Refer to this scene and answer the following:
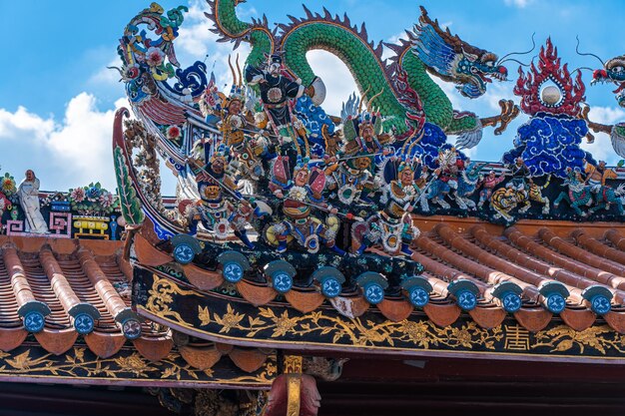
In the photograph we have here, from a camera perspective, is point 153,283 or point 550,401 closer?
point 153,283

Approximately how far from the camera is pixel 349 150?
27.7ft

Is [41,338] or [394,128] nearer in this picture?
[41,338]

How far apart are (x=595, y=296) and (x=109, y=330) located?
3102 millimetres

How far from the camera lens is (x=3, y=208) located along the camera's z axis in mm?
9875

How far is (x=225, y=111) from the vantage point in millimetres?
8383

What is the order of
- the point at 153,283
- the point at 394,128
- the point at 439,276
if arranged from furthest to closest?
the point at 394,128 → the point at 439,276 → the point at 153,283

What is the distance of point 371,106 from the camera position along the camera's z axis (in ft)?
35.9

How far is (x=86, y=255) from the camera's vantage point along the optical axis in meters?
9.76

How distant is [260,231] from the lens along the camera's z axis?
809 cm

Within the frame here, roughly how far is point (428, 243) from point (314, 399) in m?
2.36

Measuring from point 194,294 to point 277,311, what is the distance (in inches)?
21.3

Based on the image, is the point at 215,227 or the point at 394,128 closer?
the point at 215,227

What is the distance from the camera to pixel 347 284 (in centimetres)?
789

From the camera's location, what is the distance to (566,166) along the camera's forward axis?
418 inches

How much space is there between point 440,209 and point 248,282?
3.24m

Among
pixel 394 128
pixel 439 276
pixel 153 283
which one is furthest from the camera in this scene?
pixel 394 128

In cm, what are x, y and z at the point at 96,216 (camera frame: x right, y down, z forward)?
(-179, 7, 1016)

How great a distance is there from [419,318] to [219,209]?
1468 mm

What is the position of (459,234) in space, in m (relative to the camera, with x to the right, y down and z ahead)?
(1.23, 0.23, 10.27)

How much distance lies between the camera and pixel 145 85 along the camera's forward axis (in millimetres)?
9992

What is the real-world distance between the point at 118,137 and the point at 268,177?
3.76ft

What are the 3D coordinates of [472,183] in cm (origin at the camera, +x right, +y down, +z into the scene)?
(135, -21, 1038)
